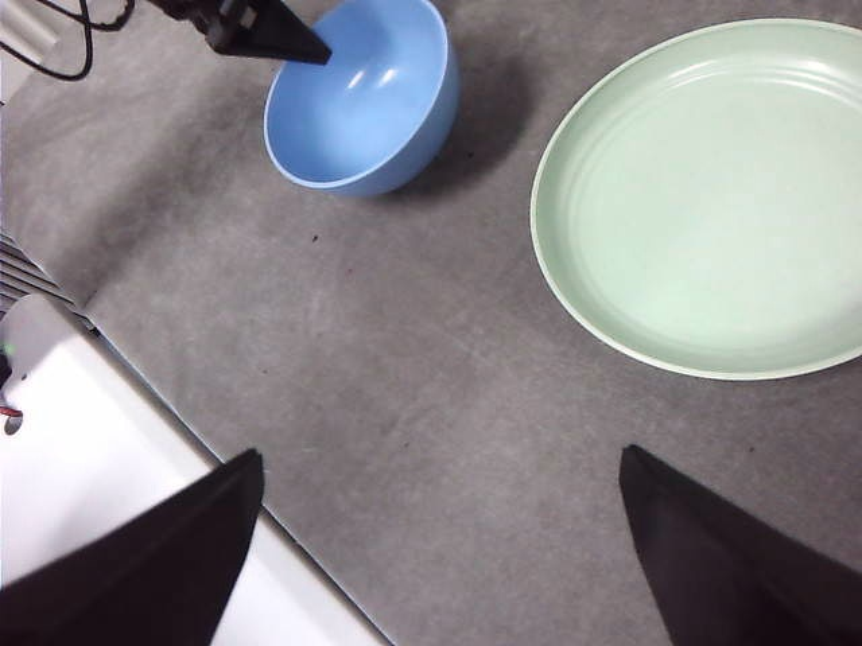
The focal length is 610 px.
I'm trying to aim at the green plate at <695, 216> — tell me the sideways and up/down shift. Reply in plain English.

Needs 0.137 m to the right and 0.006 m up to point at the green plate at <695, 216>.

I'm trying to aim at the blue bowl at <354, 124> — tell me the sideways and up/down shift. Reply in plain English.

Needs 0.063 m to the left and 0.045 m up to point at the blue bowl at <354, 124>.

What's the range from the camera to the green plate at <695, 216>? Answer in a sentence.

The depth is 0.329 m.

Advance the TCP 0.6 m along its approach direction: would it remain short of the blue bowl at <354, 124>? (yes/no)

no

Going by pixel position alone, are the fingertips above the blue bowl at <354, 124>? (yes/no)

No.

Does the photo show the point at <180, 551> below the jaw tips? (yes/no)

Yes.

